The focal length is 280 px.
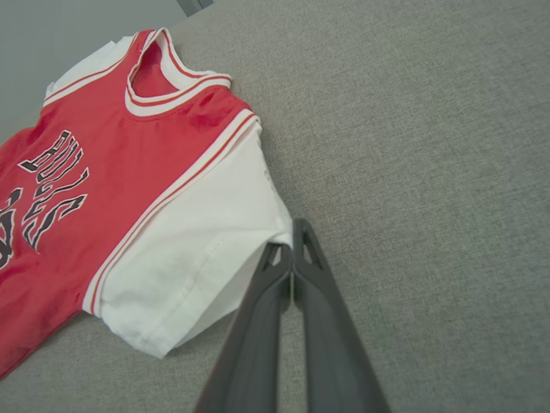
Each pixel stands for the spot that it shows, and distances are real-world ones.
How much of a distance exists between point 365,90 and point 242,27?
15.2cm

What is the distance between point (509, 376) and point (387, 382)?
0.161 ft

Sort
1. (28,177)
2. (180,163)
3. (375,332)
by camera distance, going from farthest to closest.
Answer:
(28,177) → (180,163) → (375,332)

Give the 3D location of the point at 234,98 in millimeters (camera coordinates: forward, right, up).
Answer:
(194, -27, 74)

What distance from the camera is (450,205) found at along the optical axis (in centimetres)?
13.5

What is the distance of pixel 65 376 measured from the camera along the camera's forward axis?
188mm

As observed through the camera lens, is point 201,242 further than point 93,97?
No

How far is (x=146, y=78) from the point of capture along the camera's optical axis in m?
0.272

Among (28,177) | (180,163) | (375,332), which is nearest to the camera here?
(375,332)

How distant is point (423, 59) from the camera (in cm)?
17.0

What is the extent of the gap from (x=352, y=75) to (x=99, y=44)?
2.331ft

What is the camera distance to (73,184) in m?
0.239

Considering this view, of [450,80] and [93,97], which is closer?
[450,80]

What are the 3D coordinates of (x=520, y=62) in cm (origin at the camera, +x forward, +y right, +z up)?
(14.7, 13.7, 8.0)

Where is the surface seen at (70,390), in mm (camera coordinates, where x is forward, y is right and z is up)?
(184, -135, -122)

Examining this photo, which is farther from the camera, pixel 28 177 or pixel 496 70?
pixel 28 177

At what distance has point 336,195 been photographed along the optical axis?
0.157 m

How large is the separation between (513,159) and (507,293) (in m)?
0.065

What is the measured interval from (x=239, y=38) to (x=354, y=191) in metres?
0.190

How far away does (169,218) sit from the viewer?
0.165m

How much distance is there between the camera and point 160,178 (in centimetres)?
20.0

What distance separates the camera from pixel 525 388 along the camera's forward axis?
107 millimetres

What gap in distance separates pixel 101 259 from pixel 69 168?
0.120 meters
